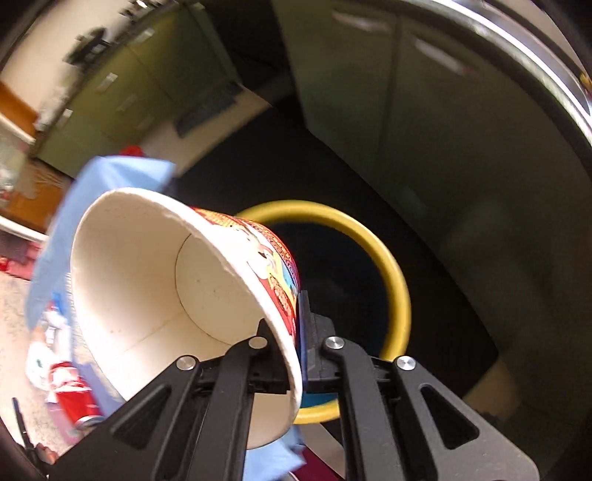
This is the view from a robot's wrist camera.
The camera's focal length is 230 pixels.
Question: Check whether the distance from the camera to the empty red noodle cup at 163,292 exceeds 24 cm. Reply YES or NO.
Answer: NO

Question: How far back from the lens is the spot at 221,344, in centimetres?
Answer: 14 cm

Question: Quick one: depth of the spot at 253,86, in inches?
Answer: 43 in

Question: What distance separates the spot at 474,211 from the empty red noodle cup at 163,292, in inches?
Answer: 23 in

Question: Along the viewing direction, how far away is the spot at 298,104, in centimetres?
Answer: 85 cm

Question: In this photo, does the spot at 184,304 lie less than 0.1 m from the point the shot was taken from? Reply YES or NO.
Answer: NO

